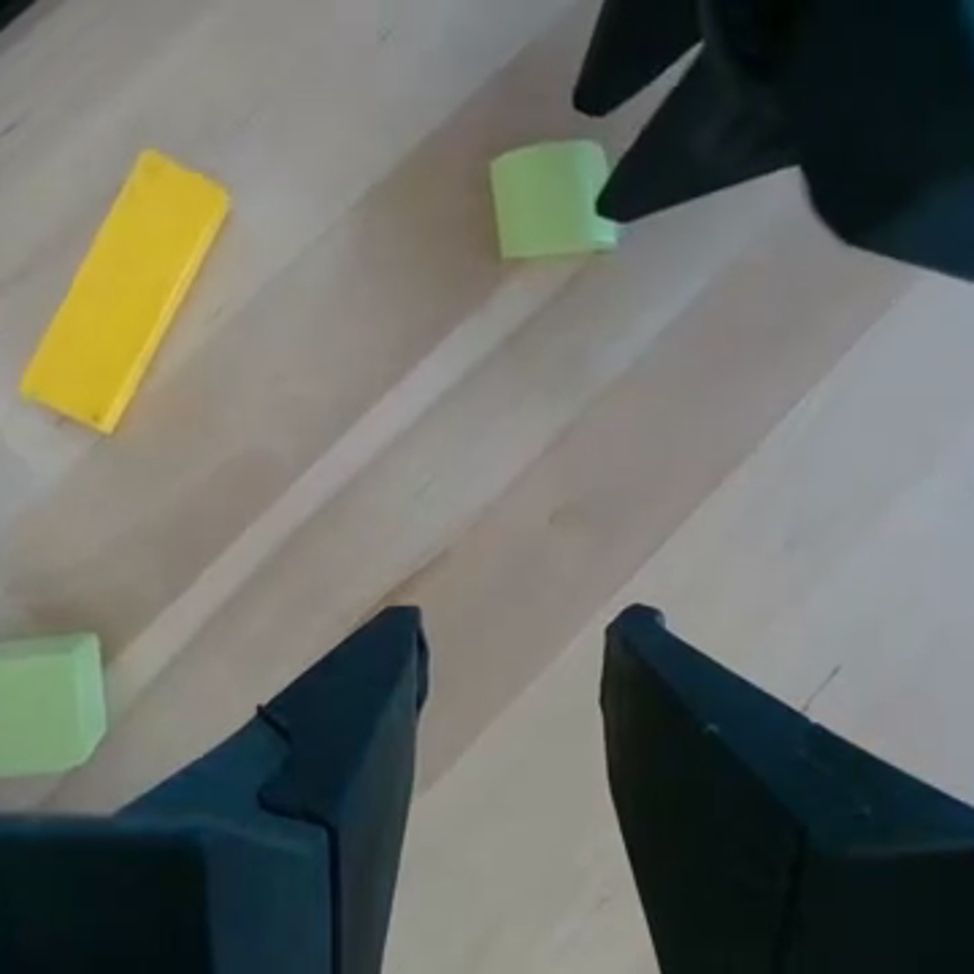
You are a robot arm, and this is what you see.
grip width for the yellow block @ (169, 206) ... 0.027 m
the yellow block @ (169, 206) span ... 0.075 m
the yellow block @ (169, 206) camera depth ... 0.239 m
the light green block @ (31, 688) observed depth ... 0.218 m
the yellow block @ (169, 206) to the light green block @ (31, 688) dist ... 0.132 m
